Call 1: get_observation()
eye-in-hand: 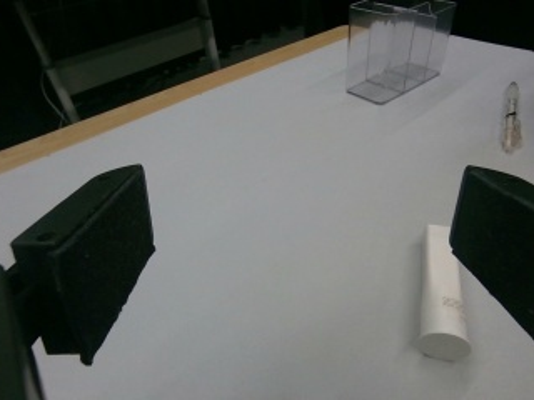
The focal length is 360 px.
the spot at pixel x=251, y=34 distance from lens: 101.6 in
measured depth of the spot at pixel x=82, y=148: 16.6 in
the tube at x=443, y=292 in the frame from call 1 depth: 8.2 in
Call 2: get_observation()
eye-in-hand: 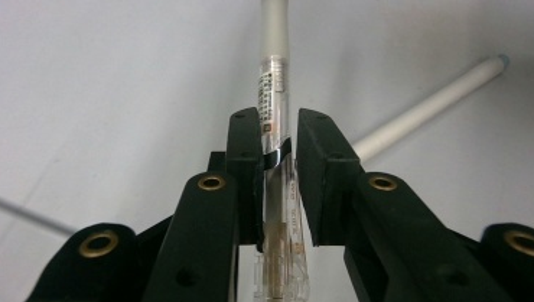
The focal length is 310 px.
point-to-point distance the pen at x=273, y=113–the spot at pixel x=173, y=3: 8.3 in
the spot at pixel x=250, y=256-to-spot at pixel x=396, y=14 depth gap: 3.0 in
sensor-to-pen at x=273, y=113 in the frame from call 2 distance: 3.7 in
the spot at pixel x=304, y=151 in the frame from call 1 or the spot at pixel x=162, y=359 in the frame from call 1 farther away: The spot at pixel x=304, y=151 in the frame from call 1
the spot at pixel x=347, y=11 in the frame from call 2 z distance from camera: 9.8 in
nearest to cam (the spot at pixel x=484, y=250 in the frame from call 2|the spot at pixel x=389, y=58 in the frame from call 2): The spot at pixel x=484, y=250 in the frame from call 2
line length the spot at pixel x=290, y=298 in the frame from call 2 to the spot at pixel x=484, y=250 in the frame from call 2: 1.7 in
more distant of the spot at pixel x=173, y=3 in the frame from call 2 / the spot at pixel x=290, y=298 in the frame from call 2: The spot at pixel x=173, y=3 in the frame from call 2
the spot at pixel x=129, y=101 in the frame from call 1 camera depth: 82.7 in
